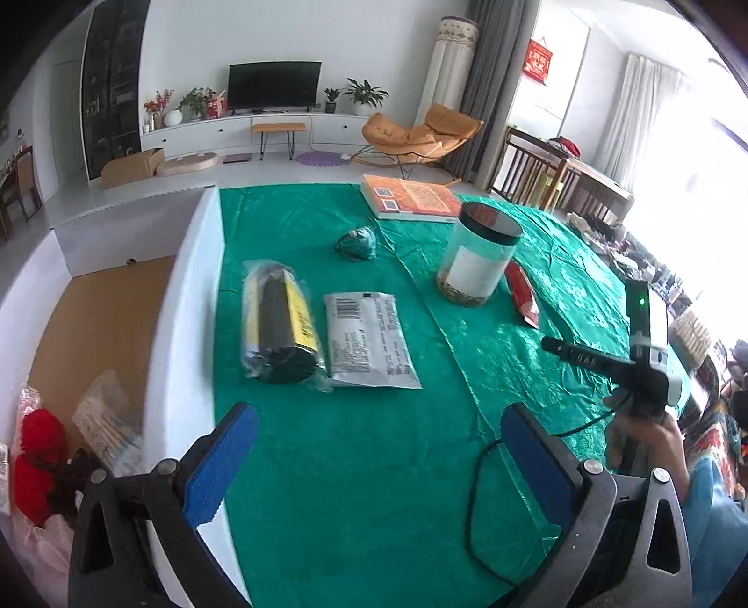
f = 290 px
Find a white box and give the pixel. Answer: [183, 328]
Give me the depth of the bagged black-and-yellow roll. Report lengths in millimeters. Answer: 226
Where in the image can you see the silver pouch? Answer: [367, 339]
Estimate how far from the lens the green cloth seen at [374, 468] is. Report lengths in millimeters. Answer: 211
